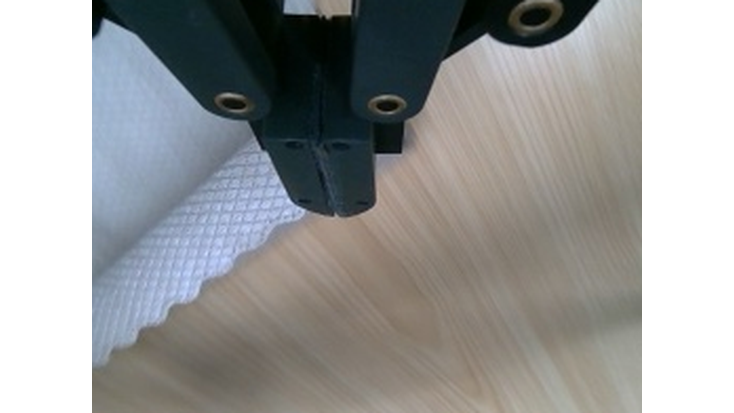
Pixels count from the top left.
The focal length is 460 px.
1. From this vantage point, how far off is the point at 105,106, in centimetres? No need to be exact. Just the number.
15
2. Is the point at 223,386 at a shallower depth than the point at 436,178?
no
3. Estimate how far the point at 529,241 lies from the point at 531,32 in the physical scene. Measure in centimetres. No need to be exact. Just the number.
14
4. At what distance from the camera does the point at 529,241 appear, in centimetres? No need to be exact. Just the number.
19
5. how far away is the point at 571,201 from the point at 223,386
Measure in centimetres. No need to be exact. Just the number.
19
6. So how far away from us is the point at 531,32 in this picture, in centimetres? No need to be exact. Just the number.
6
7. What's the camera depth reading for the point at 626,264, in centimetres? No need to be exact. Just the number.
20
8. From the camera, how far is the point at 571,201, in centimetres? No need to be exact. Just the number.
18
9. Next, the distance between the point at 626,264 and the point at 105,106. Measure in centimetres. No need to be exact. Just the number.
21
